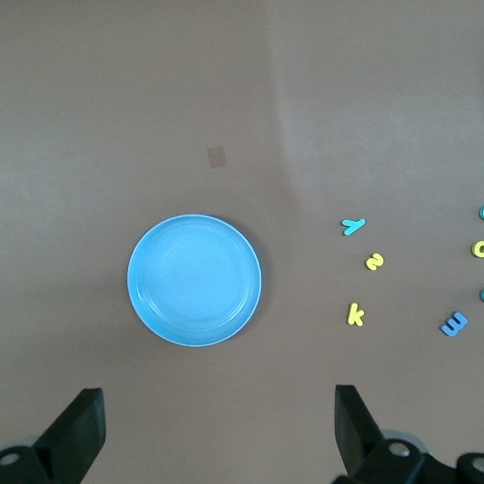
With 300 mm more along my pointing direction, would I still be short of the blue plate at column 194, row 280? yes
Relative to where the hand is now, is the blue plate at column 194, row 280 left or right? left
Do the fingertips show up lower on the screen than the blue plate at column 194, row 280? yes
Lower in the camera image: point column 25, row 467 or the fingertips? point column 25, row 467
